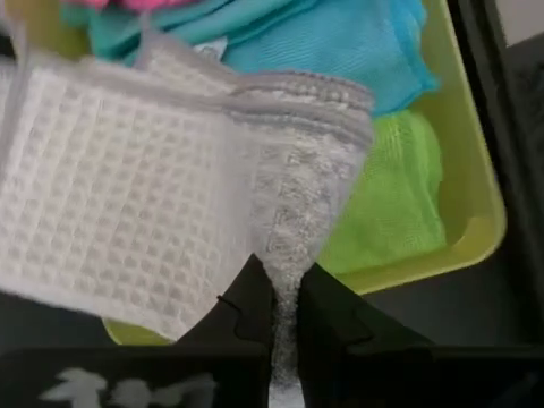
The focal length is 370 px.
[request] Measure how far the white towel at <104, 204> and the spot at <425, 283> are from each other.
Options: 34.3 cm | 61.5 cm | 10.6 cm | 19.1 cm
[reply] 19.1 cm
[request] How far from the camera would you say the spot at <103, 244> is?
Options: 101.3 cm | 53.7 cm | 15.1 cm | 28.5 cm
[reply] 15.1 cm
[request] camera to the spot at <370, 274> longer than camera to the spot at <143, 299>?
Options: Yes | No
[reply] Yes
